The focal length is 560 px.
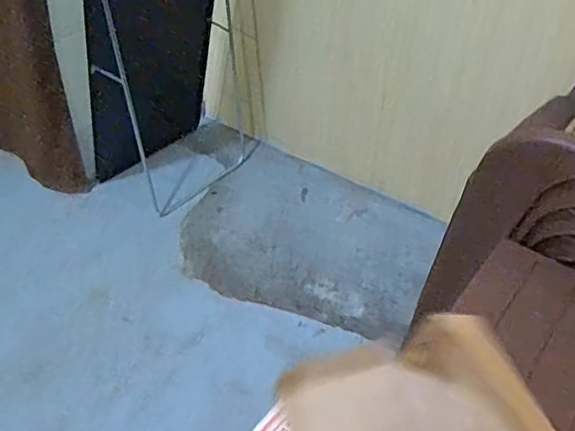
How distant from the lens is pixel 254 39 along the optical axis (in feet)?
5.934

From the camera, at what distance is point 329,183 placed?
1.834m

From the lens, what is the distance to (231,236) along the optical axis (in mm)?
1639

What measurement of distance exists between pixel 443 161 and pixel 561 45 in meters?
0.444

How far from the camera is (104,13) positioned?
1427 millimetres

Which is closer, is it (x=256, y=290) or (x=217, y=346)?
(x=217, y=346)

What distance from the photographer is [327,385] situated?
1.956 ft

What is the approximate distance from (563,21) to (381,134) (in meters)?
0.607

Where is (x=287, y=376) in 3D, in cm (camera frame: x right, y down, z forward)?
(-0.1, 17.0, 60.1)

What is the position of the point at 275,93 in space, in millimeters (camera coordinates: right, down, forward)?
(-43, -418, 1913)

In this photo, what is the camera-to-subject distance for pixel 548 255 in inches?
30.86

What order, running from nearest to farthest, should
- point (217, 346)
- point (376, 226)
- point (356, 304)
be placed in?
point (217, 346), point (356, 304), point (376, 226)

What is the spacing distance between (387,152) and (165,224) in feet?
2.321

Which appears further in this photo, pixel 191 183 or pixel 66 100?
pixel 191 183

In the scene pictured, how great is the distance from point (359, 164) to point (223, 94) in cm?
53.4

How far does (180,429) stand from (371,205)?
87.7 centimetres

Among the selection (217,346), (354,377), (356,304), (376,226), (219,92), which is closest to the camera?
(354,377)

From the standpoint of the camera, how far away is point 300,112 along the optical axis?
1.876 m

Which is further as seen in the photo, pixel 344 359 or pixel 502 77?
pixel 502 77

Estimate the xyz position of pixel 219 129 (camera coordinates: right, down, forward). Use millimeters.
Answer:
(-243, -309, 1994)

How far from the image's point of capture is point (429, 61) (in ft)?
4.937

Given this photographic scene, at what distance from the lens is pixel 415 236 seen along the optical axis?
158.4 cm

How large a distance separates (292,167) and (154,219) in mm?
499
